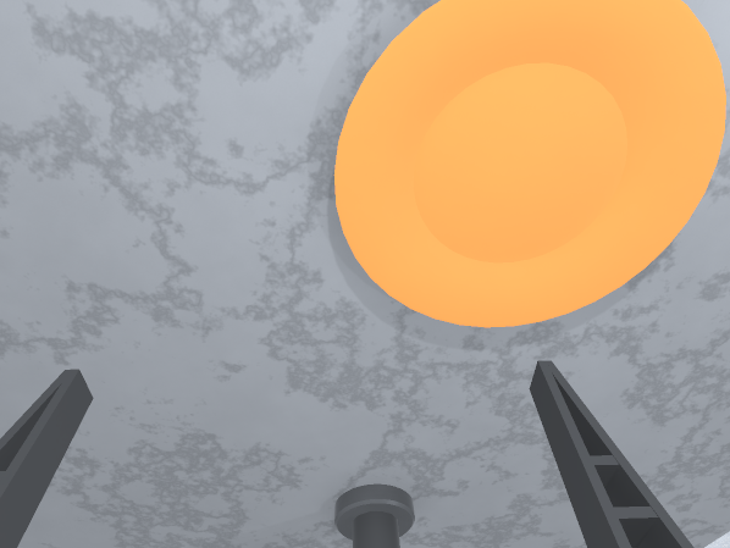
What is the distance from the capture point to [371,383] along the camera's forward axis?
447 mm

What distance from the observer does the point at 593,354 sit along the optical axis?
0.44 metres

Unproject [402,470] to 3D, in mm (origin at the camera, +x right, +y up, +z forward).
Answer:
(40, -209, 526)

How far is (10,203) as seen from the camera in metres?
0.33

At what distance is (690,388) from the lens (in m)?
0.47

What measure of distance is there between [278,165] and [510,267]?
18.6 cm

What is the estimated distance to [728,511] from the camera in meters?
0.60

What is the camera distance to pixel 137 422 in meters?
0.47

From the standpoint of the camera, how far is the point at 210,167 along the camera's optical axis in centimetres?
32.3

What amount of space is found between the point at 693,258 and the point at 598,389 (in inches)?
5.99

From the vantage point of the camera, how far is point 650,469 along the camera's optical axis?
1.782 feet

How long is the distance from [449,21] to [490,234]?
0.15 meters

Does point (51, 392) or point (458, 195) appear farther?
point (458, 195)

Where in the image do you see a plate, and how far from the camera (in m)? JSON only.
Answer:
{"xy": [529, 145], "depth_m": 0.317}

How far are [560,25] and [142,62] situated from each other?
0.24 meters

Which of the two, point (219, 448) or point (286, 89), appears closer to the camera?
point (286, 89)

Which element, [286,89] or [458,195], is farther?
[458,195]

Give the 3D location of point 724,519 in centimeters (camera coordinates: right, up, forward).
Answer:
(45.0, -30.6, 61.3)
